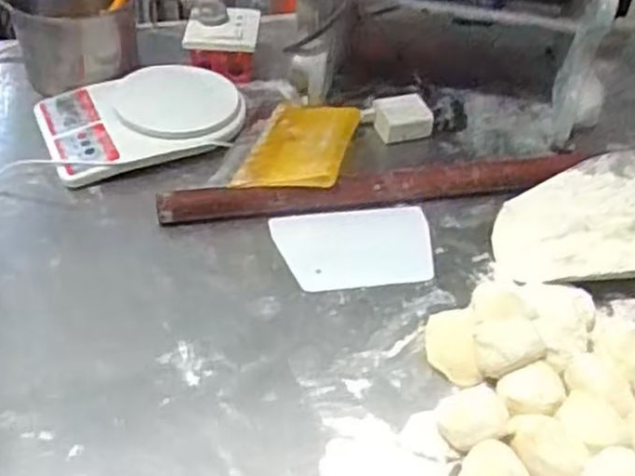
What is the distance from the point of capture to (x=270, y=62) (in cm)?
88.5

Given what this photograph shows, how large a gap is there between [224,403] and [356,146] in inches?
14.80

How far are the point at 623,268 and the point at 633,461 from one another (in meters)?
0.18

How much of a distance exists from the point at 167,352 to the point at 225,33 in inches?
17.56

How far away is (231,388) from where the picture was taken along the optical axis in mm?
579

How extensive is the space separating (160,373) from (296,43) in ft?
1.36

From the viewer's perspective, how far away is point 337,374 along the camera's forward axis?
595mm

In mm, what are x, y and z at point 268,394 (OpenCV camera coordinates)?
(-39, 123, 578)

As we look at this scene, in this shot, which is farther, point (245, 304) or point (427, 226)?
point (427, 226)

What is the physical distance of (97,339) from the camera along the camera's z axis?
2.068 ft

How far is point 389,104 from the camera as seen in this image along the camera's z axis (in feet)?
2.78

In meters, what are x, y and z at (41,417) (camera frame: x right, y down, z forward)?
(-0.221, 0.144, 0.576)

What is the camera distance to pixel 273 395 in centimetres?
57.7

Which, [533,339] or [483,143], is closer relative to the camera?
[533,339]

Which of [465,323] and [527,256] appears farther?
[527,256]

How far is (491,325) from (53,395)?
0.36 meters

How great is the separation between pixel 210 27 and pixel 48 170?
283 mm

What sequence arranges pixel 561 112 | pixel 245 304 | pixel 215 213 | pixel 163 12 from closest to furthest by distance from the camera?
pixel 245 304 → pixel 215 213 → pixel 561 112 → pixel 163 12

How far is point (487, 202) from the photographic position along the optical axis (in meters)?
0.77

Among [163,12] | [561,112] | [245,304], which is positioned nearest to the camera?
[245,304]

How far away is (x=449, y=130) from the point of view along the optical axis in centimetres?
85.7

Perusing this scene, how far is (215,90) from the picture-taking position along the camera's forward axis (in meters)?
0.85

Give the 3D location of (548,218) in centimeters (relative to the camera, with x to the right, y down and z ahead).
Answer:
(21.4, -1.8, 70.3)
